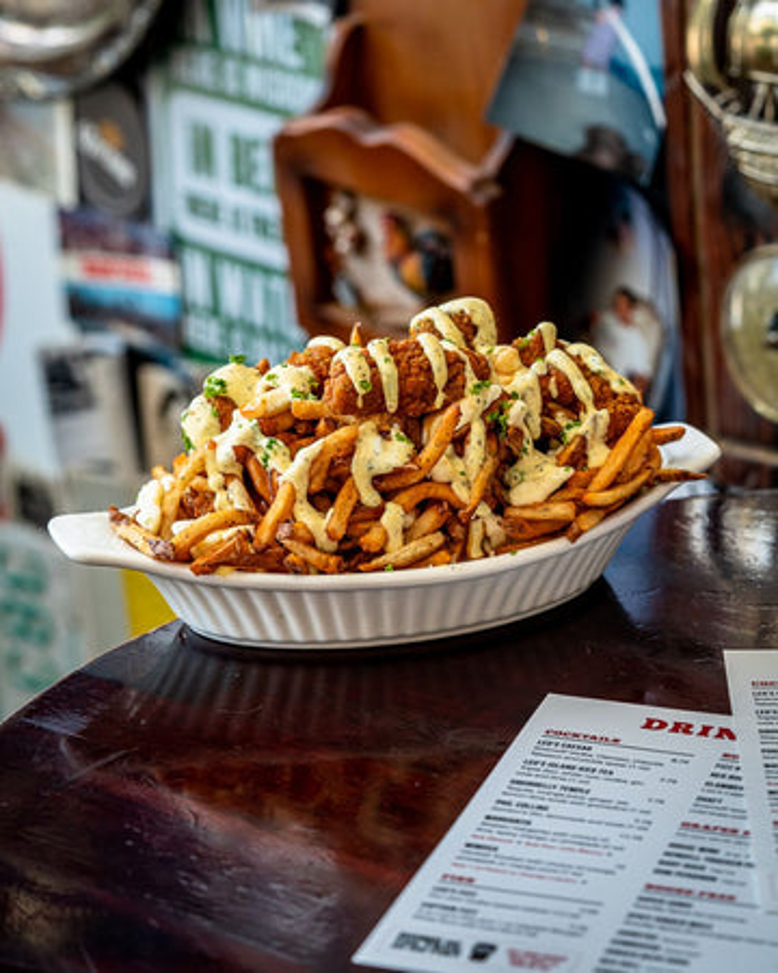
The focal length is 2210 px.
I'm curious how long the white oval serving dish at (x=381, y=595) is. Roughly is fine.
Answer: 28 cm
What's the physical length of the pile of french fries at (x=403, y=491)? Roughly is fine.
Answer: 24 cm
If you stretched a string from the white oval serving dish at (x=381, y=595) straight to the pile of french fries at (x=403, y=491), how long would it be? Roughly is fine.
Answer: 5 cm
